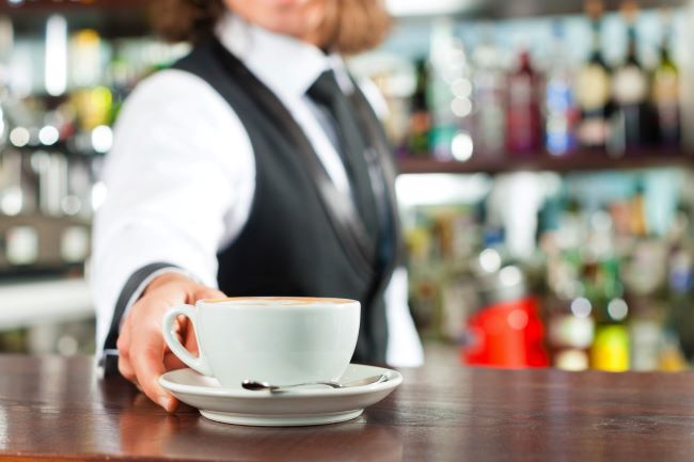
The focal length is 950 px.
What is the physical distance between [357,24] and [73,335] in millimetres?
1671

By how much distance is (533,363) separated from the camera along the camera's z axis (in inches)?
91.0

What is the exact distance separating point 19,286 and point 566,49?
162cm

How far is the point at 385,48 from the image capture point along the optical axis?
2.72 meters

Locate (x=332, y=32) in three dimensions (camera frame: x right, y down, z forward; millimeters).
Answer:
(-23, -311, 1485)

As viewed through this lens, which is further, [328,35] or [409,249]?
[409,249]

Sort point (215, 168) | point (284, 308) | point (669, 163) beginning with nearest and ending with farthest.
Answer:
1. point (284, 308)
2. point (215, 168)
3. point (669, 163)

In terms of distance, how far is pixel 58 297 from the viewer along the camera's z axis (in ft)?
8.63

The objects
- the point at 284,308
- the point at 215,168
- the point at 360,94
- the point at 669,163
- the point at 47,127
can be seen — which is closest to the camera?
the point at 284,308

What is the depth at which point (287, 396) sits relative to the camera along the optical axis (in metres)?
0.53

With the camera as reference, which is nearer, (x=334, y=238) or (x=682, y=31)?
(x=334, y=238)

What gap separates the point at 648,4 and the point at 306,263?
165 cm

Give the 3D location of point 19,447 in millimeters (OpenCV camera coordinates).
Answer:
(-174, 115, 503)

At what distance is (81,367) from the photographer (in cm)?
90

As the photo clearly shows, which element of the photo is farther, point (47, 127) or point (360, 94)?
point (47, 127)

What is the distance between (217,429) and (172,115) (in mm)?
606

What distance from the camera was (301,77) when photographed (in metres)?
1.28

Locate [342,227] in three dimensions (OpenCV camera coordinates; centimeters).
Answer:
(-1, 0, 118)

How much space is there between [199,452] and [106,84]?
2.69m

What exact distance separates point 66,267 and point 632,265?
1.69 m

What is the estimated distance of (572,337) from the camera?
2336mm

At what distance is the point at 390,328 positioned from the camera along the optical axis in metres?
1.37

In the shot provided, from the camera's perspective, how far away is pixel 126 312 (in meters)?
0.75
